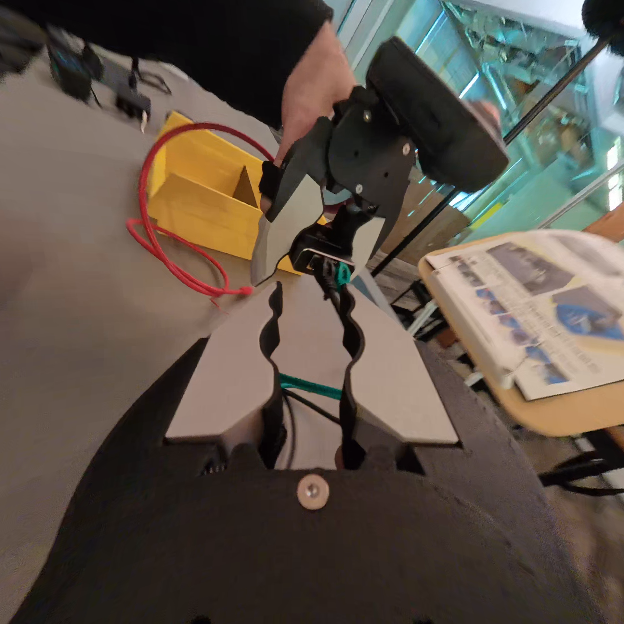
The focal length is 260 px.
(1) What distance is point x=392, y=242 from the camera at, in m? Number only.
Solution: 3.499
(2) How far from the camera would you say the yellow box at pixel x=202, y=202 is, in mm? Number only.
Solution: 355
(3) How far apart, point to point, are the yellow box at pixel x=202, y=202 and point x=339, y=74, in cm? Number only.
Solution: 23.6
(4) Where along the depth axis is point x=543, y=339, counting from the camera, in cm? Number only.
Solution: 36.3
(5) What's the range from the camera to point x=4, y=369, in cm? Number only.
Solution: 19.8
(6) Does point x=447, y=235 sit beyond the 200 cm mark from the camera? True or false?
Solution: True
